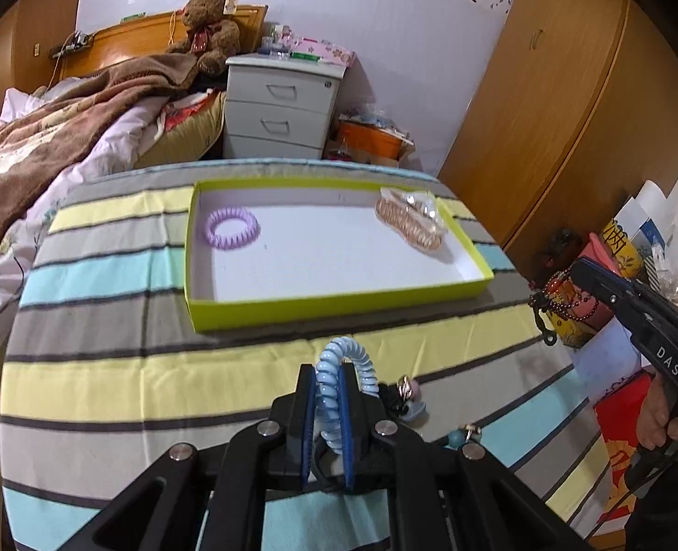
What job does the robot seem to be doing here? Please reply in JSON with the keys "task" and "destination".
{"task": "sorting hair ties from the table", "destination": "shallow open box"}

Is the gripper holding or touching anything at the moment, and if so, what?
It appears to have a light blue coiled hair tie between its jaws.

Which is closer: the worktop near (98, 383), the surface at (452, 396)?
The worktop near (98, 383) is nearer.

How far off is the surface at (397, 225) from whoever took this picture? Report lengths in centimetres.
Looks like 31.2 centimeters.

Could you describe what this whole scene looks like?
It's a bedroom with a table in the foreground, covered by a cloth striped in grey, yellow, light blue and black. Black gripper jaws reach in from the bottom edge, and a second black device is held by a hand at the right. Behind the table are a bed with a teddy bear, a grey set of drawers and a wooden wardrobe.

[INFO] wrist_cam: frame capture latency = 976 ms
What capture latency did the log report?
The log reported a frame capture latency of 976 ms.

